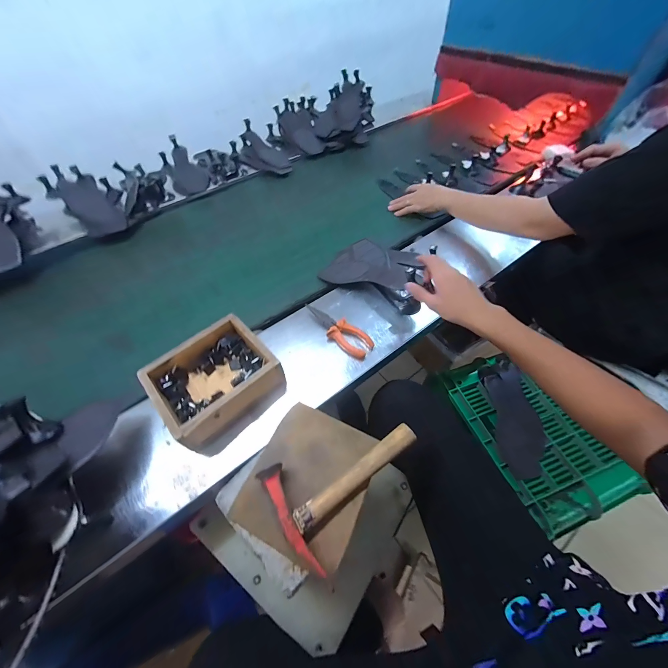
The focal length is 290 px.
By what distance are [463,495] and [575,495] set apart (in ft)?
1.018

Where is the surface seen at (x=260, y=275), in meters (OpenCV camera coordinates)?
(-0.177, -0.141, 0.701)

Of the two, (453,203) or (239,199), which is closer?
(453,203)

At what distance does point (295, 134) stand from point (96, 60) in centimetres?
111.2

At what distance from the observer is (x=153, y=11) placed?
4.438 feet

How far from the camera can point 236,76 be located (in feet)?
5.523

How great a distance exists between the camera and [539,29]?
0.938 meters

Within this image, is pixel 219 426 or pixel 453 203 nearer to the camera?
pixel 219 426

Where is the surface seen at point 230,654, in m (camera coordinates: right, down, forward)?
(-0.128, 0.396, 0.359)

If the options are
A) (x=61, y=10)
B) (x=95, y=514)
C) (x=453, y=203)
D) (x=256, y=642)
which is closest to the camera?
(x=256, y=642)

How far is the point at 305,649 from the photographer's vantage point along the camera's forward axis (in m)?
0.404

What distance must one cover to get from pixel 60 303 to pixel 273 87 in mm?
1870

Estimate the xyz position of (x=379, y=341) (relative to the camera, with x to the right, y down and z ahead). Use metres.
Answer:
(0.086, 0.015, 0.555)

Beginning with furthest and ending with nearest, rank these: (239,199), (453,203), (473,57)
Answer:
(473,57) > (239,199) > (453,203)

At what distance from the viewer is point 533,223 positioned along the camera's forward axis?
562mm

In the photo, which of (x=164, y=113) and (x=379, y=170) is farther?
(x=164, y=113)

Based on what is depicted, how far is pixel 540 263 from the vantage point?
751 millimetres

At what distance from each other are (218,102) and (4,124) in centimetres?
98.3

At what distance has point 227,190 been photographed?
2.972 feet

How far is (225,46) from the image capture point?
1.587 m

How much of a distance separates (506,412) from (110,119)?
206.3cm

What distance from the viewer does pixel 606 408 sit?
350 millimetres

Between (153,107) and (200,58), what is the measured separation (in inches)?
14.70
